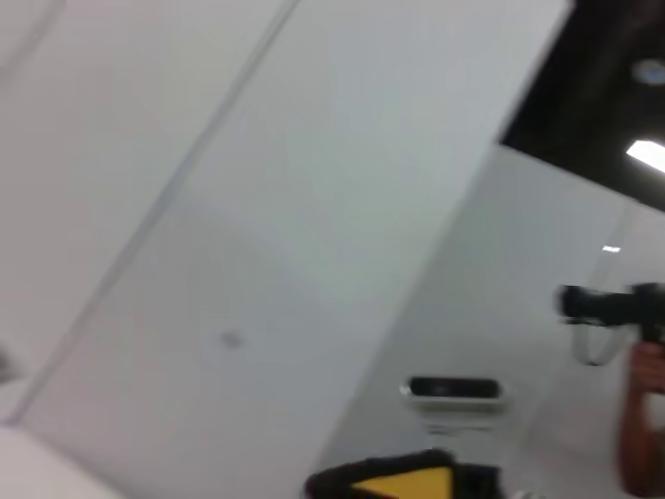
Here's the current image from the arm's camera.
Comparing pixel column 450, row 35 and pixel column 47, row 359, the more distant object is pixel column 450, row 35.
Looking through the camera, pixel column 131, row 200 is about 85.6 cm away.
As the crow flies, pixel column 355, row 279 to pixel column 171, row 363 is 29.4 cm.
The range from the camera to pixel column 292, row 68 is 94.6 cm.
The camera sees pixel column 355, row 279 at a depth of 95.5 cm.
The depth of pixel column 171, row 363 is 90.4 cm.
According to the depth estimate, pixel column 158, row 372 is 90.0 cm from the camera.
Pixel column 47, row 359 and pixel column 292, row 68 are 53.7 cm apart.
